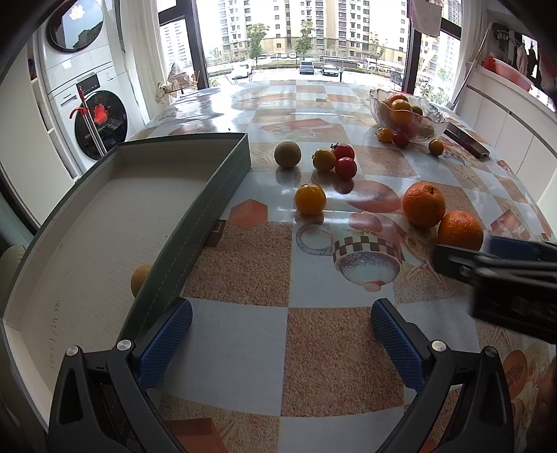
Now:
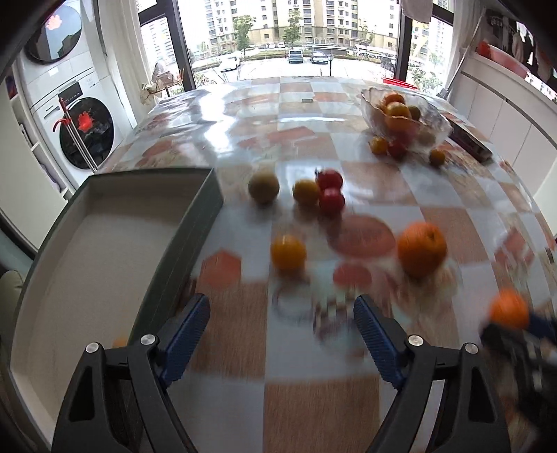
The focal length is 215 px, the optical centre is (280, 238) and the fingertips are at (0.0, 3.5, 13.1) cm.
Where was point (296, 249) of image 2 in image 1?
[318, 193]
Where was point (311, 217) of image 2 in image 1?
[328, 180]
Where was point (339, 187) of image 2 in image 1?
[352, 157]
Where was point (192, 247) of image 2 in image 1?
[223, 196]
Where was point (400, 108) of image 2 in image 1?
[403, 104]
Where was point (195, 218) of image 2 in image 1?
[230, 169]
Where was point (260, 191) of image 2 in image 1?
[286, 155]
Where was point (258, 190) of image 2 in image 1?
[283, 154]
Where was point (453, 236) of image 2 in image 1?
[451, 206]
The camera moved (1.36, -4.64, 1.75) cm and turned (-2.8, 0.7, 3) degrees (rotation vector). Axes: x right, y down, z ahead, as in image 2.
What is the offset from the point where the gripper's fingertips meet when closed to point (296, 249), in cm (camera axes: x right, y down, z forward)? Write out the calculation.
Match in image 1: (318, 193)
Lens distortion: small
Corrected for the turn = (318, 193) rotated by (2.8, -0.7, -3) degrees = (313, 180)
Parallax in y = 180 − 249 = -69 px
Pixels from centre = 180 − 238 = -58 px
Depth = (focal length × move down − pixels from centre × move ahead) / parallax = (215 × (-4.64) − (-58) × 1.75) / (-69) = (-997.6 − (-101.5)) / (-69) = -896.1 / (-69) = 13.0 cm
Right of the camera = (x − centre x) × depth / focal length = (296 − 280) × 13.0 / 215 = 1.0 cm
Down from the camera = (y − centre y) × depth / focal length = (249 − 238) × 13.0 / 215 = 0.7 cm
From the fingertips = (right, down, depth) − fingertips = (1.0, 0.7, 13.0) − (0.0, 3.5, 13.1) = (1.0, -2.8, -0.1) cm
Would the fingertips close on that exact spot? no
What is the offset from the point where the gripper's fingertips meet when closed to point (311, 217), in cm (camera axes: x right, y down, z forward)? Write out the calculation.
Match in image 1: (328, 180)
Lens distortion: small
Corrected for the turn = (328, 180) rotated by (2.8, -0.7, -3) degrees = (323, 166)
Parallax in y = 166 − 217 = -51 px
Pixels from centre = 166 − 238 = -72 px
Depth = (focal length × move down − pixels from centre × move ahead) / parallax = (215 × (-4.64) − (-72) × 1.75) / (-51) = (-997.6 − (-126)) / (-51) = -871.6 / (-51) = 17.1 cm
Right of the camera = (x − centre x) × depth / focal length = (311 − 280) × 17.1 / 215 = 2.5 cm
Down from the camera = (y − centre y) × depth / focal length = (217 − 238) × 17.1 / 215 = -1.7 cm
From the fingertips = (right, down, depth) − fingertips = (2.5, -1.7, 17.1) − (0.0, 3.5, 13.1) = (2.5, -5.2, 4.0) cm
Would the fingertips close on that exact spot? no
